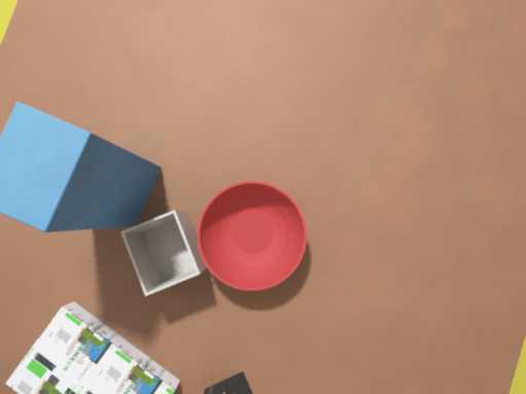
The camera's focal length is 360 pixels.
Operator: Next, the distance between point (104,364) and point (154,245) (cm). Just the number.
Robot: 14.9
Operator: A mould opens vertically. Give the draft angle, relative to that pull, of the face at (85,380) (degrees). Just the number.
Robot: 90
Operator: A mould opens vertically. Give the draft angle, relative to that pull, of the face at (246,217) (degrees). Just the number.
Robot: 88
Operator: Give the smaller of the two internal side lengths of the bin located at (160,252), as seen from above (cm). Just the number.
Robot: 5.9
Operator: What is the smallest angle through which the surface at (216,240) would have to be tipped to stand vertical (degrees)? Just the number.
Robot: 43
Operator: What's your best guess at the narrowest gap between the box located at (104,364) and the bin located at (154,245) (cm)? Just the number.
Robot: 8.2
